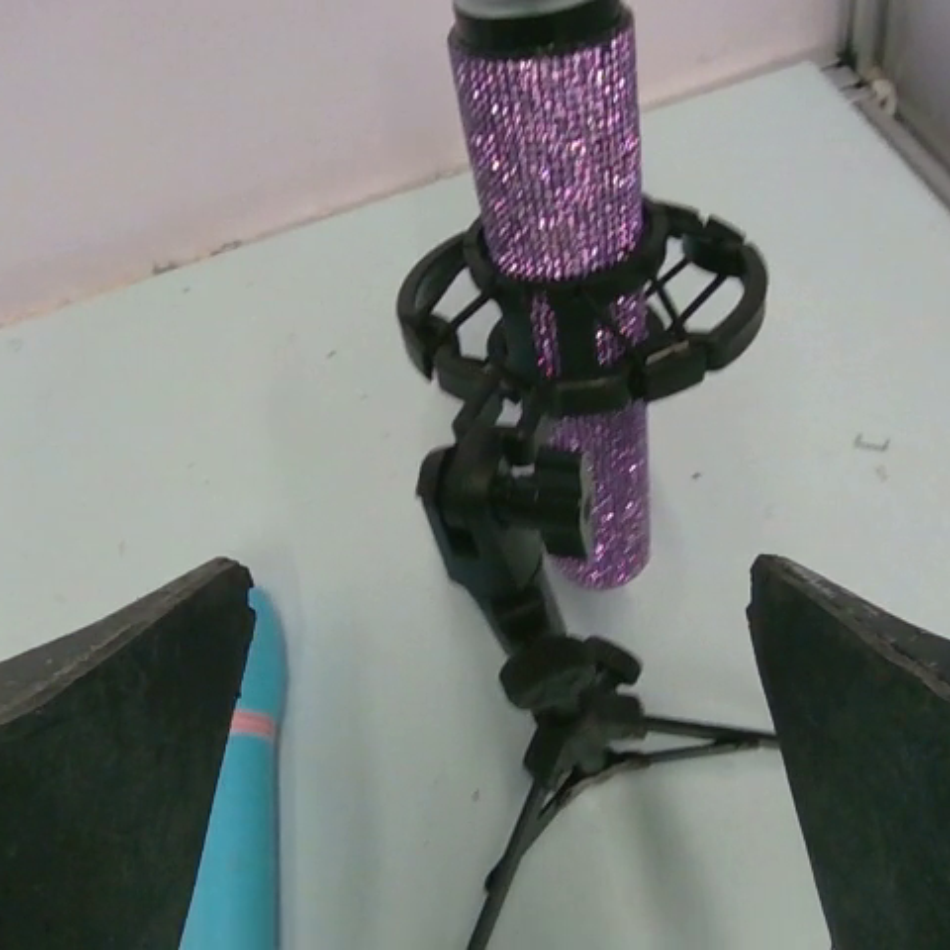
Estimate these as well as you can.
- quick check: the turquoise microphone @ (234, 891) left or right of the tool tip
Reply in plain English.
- Hmm, left.
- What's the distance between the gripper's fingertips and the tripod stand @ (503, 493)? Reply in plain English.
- Around 0.9 inches to the tripod stand @ (503, 493).
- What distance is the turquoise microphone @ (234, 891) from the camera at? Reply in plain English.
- It's roughly 11.9 inches from the lens.
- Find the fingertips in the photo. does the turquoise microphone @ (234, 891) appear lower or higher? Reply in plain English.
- The turquoise microphone @ (234, 891) is lower in the photo.
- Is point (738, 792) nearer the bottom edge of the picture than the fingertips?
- Yes.
